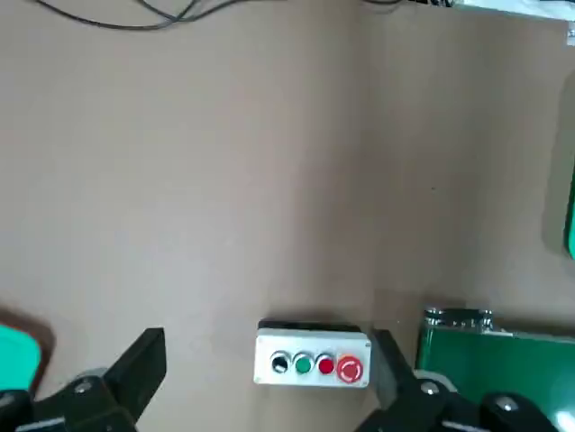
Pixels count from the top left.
1. Tell me how far into the scene the box at (311, 357) sits, measured from the camera. Answer in inches.
approximately 19.7 inches
2. Tell me how far into the scene pixel (205, 127) sits, measured from the camera. Answer in inches.
approximately 22.0 inches
3. Tell me how far into the scene pixel (72, 363) sits, measured from the camera. Answer in inches.
approximately 21.9 inches
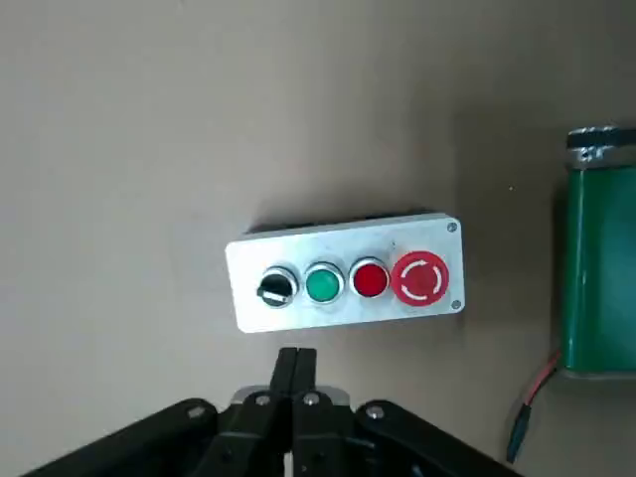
4. Tell me how far into the scene pixel (151, 54) sits, measured from the camera. Answer in inches.
approximately 12.7 inches
5. Tell me how far into the scene the silver-grey rectangular control box at (345, 273) sits, measured from the camera. Answer in inches.
approximately 10.9 inches
6. Tell me how far into the scene pixel (541, 191) sits, measured from the camera. Answer in inches.
approximately 12.9 inches
